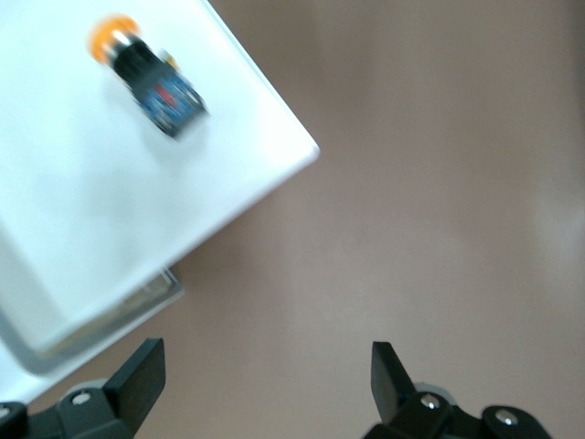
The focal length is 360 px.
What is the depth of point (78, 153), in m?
0.260
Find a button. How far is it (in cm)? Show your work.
Position in the image: (147, 77)
Edges: (102, 23), (189, 121)
Size in the image = sqrt((189 - 102)^2 + (121 - 23)^2) = 131 px
True size: about 8.6 cm
Distance from the camera = focal length * true size / size in the image = 360 * 8.6 / 131 = 23.6 cm
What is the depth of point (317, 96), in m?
0.476
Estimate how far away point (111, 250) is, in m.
0.257
